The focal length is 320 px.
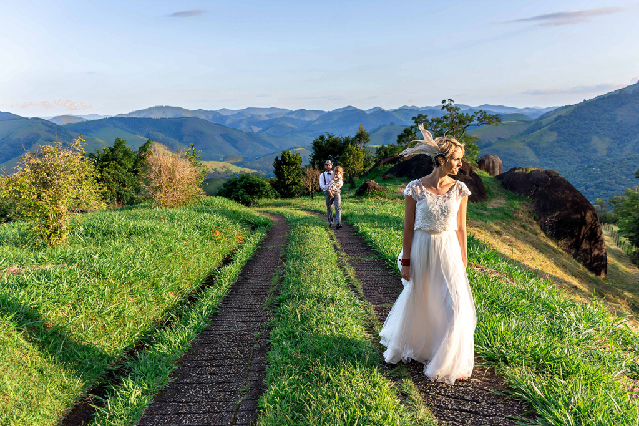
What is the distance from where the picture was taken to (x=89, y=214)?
11.2 meters

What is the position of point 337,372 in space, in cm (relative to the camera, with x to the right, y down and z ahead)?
(17, 149, 302)

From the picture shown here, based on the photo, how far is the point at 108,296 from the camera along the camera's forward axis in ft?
15.6

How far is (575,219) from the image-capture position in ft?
54.3

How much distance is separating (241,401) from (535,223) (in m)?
18.5

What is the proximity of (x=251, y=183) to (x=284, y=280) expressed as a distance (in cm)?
2571

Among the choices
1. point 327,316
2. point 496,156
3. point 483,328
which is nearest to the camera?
point 483,328

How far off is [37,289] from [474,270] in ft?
21.6

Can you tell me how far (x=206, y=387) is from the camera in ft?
11.1

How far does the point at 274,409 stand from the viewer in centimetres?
275

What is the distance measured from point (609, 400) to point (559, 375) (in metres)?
0.45

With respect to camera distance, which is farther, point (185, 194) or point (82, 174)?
point (185, 194)

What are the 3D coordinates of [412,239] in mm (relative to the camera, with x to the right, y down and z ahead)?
(936, 271, 3250)

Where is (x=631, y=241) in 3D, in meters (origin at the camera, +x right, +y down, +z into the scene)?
(25.57, 2.30, 26.41)

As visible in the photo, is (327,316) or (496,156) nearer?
(327,316)

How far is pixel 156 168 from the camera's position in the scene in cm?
1458

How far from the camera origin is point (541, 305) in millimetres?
4551

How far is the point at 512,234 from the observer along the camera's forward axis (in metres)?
14.8

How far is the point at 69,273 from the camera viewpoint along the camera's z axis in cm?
482

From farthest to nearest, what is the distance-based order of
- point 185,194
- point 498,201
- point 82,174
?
point 498,201 → point 185,194 → point 82,174

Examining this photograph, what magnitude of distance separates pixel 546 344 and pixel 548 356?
17 cm

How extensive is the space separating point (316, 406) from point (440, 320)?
4.48ft

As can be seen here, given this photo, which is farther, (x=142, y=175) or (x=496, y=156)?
(x=496, y=156)
